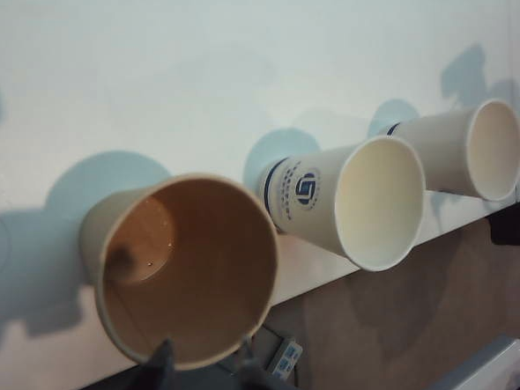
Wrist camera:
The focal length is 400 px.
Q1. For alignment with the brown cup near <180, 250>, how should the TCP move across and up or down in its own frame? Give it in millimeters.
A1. 32 to the left, then 67 down

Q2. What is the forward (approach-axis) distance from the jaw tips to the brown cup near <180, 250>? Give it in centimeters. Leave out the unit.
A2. 13

